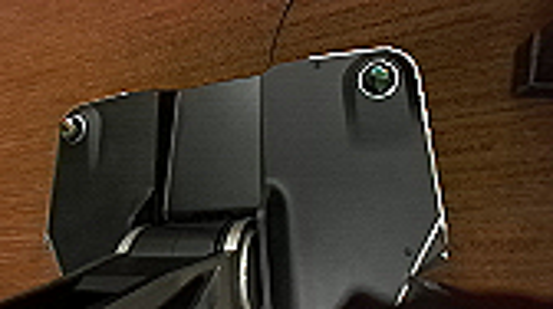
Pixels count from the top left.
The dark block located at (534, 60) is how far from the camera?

53.8 centimeters

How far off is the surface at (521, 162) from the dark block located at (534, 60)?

18.8 centimeters

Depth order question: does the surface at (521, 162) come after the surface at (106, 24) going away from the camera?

no

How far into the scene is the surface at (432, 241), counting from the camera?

37.3 centimeters

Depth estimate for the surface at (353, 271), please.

39.2 centimeters

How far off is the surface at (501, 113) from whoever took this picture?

56.7 centimeters

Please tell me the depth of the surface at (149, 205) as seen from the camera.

48.7 centimeters

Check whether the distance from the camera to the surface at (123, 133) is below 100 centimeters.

yes

